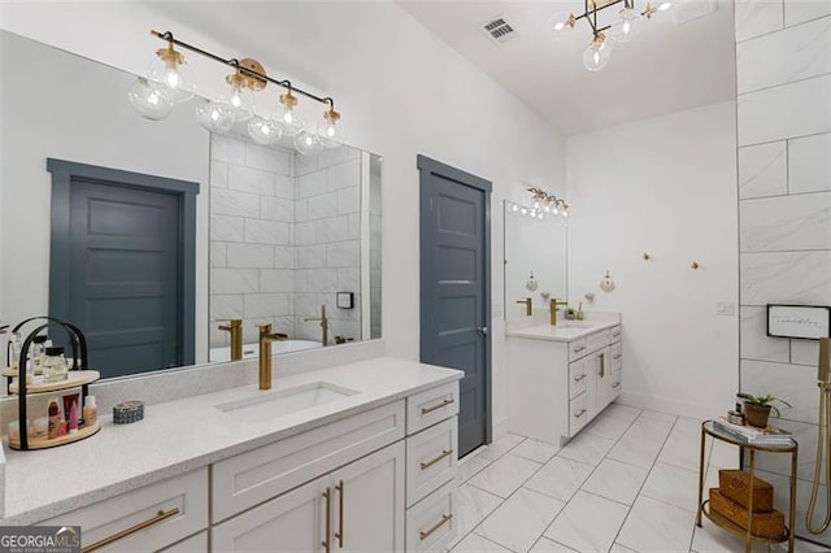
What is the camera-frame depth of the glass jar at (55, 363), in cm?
115.0
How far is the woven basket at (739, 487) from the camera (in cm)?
196.0
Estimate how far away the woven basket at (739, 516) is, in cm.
187.4
